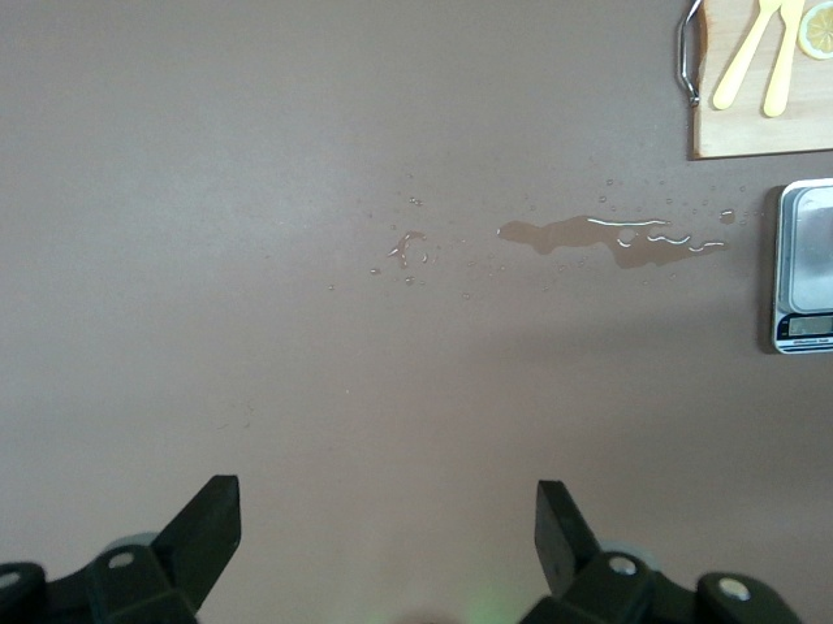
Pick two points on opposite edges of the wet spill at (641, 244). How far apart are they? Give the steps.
Physical size ≈ 27.7 cm
Opposite edges: (497, 236), (726, 249)
Apparent size = √((726 − 497)² + (249 − 236)²) = 229 px
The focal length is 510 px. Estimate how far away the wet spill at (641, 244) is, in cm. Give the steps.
Distance from the camera = focal length × physical size ÷ apparent size = 510 × 27.7 ÷ 229 = 61.7 cm
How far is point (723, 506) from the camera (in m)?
0.67
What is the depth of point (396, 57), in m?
0.57
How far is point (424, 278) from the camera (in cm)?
61.5
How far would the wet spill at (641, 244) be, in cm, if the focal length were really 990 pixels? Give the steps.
Distance from the camera = focal length × physical size ÷ apparent size = 990 × 27.7 ÷ 229 = 119.8 cm
